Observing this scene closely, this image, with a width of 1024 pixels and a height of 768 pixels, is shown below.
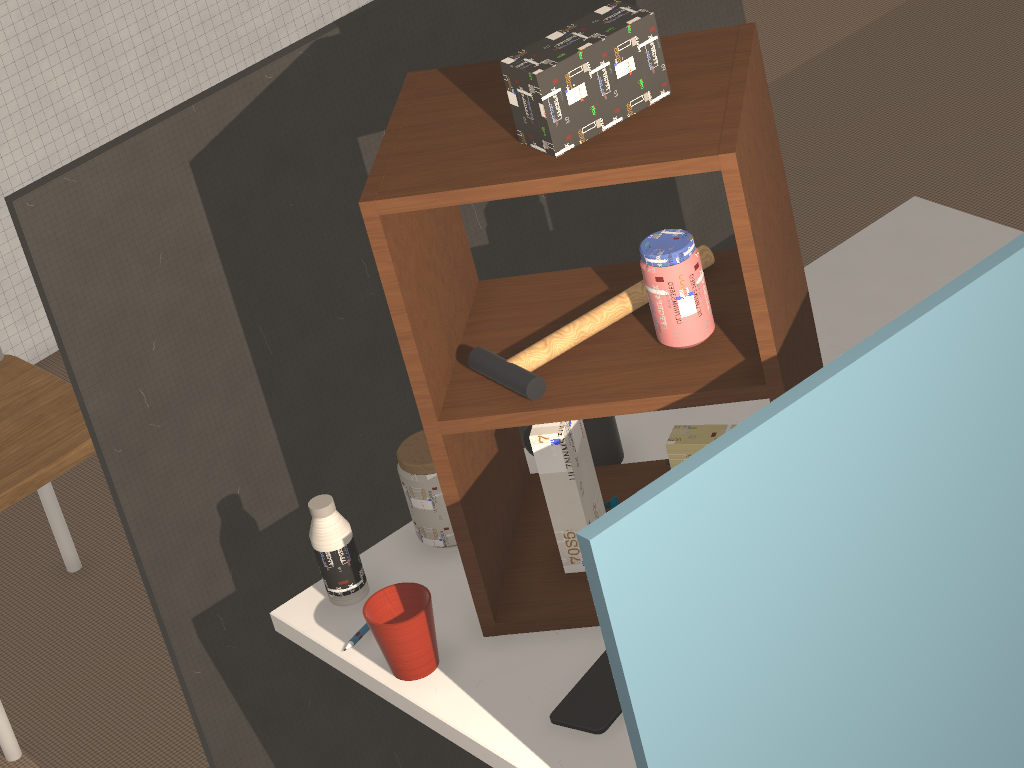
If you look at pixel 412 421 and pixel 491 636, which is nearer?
pixel 491 636

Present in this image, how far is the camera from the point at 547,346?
309.0 centimetres

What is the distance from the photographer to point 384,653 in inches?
124.16

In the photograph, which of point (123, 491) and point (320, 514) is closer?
point (320, 514)

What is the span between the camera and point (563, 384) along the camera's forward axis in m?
3.057

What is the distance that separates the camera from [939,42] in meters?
6.214

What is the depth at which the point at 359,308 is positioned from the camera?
368.1cm

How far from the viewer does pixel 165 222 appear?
3453 millimetres

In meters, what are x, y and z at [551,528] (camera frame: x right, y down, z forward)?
(0.047, 0.171, 3.327)

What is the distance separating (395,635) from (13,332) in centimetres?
289.1

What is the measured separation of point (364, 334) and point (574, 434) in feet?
1.937

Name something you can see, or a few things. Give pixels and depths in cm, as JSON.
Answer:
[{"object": "box", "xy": [586, 77], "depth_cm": 288.9}, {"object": "hammer", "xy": [561, 340], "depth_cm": 309.7}]

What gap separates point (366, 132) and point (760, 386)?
84.4 cm

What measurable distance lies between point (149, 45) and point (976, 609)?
3.288 m

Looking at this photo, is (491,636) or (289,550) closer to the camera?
(491,636)

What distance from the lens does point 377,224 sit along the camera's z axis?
292.4 cm

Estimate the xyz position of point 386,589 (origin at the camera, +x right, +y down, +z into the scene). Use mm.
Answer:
(-141, 231, 3174)

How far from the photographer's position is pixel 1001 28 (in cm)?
620.3
